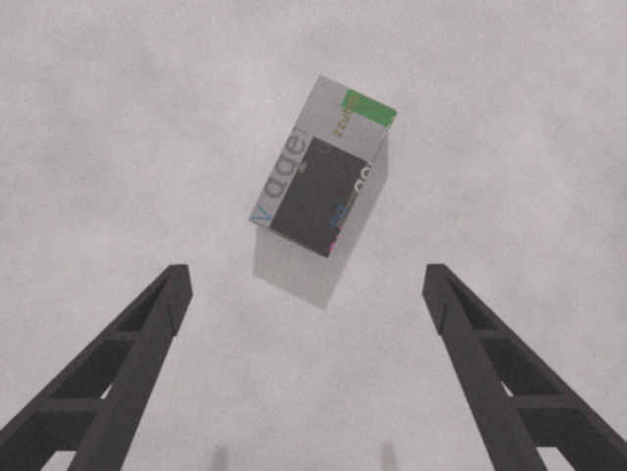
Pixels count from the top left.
Tell me the distance from the viewpoint to the spot at x=103, y=226.
Answer: ~19.9 centimetres
what depth is the spot at x=462, y=243 at
Answer: ~19.6 centimetres
what depth is the box at x=322, y=166 at
Answer: ~17.3 centimetres
Depth estimate for the spot at x=230, y=377, please.
Answer: ~19.3 centimetres
